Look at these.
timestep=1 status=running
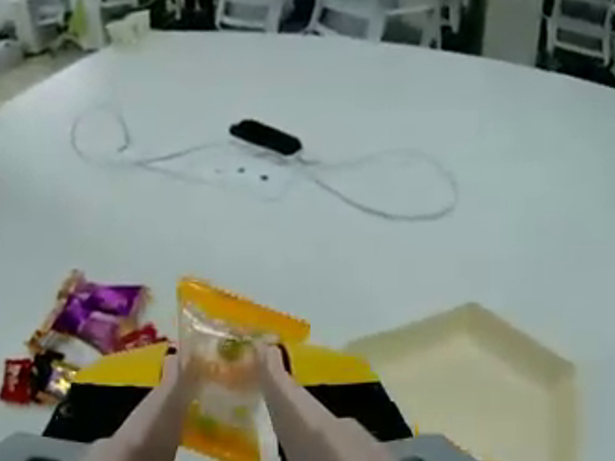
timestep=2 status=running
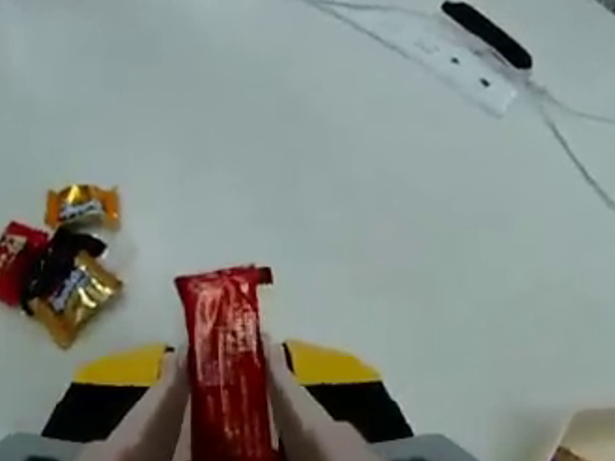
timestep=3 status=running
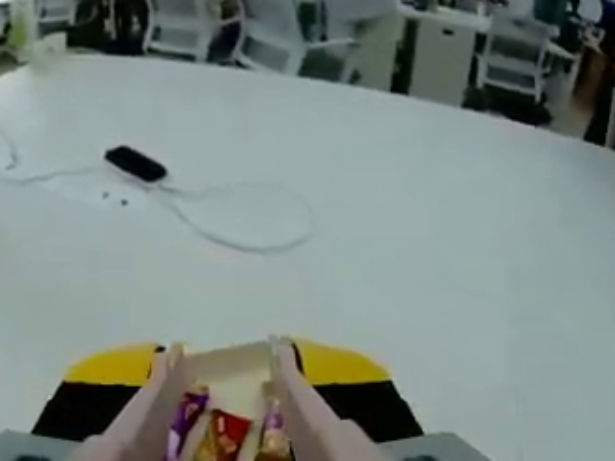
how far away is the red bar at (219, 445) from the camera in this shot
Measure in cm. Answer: 24.6 cm
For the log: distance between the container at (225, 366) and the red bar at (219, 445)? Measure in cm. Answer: 6.9 cm
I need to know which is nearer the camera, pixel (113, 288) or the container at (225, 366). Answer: The container at (225, 366)
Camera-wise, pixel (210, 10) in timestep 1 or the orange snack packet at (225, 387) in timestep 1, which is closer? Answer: The orange snack packet at (225, 387) in timestep 1
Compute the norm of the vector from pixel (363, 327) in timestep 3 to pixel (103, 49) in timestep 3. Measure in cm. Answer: 371.9 cm
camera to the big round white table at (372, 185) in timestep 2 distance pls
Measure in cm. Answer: 22.4 cm
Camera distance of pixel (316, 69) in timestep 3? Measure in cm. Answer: 163.2 cm
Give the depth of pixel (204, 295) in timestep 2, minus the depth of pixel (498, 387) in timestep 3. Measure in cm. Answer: -19.3 cm
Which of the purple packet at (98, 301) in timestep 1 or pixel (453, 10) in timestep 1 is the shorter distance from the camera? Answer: The purple packet at (98, 301) in timestep 1
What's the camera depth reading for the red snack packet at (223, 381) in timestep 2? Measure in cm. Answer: 12.2 cm
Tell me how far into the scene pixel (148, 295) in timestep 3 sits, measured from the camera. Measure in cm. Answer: 36.3 cm
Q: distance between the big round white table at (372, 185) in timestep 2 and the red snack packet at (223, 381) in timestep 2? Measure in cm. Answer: 14.1 cm
